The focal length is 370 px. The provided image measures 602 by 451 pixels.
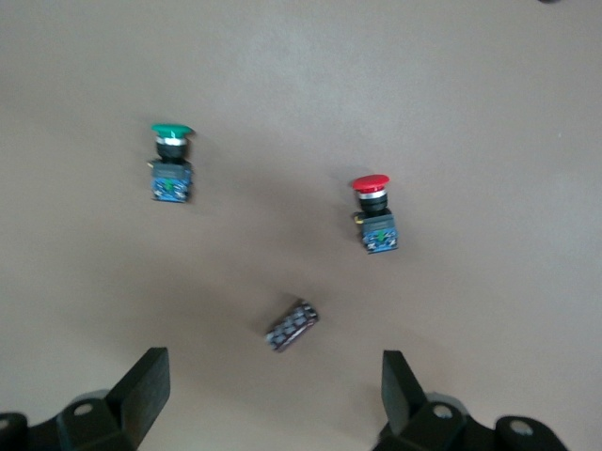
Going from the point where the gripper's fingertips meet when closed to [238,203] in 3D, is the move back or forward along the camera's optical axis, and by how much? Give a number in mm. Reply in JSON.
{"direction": "forward", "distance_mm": 242}

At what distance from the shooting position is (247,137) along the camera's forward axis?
388 mm

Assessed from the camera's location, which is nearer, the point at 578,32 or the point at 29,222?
the point at 578,32

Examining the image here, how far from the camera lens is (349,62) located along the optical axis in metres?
0.365

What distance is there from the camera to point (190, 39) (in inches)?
14.39

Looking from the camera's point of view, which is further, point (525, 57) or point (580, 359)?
point (580, 359)

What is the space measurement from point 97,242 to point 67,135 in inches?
4.85

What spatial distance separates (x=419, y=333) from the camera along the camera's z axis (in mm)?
437

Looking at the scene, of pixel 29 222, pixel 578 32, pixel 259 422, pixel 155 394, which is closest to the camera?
pixel 155 394

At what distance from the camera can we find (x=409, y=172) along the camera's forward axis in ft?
1.280

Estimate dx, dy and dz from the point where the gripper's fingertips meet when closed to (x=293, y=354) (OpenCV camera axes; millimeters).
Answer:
(-2, 99, 287)

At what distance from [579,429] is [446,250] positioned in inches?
12.05

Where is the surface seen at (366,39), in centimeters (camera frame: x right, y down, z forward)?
(6.3, -18.6, 35.9)

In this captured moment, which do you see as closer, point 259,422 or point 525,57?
point 525,57

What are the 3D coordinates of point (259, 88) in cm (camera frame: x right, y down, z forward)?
(-4.6, -14.3, 37.5)

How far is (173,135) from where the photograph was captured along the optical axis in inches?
14.20

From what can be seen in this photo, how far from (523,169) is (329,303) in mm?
258

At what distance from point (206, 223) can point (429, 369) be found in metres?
0.324

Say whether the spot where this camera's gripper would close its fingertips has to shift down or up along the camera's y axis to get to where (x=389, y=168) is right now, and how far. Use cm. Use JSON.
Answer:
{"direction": "up", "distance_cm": 12.2}

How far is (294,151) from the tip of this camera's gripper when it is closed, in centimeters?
26.6

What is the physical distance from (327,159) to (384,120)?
70 mm

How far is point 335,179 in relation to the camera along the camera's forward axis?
39.5 cm

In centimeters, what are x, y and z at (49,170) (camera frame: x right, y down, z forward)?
(-28.5, -6.3, 40.4)

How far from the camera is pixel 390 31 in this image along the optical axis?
14.04 inches

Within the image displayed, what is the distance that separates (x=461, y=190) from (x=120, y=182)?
1.232ft

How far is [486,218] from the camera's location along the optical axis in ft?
1.311

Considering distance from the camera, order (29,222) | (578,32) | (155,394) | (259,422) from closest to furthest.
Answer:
1. (155,394)
2. (578,32)
3. (29,222)
4. (259,422)
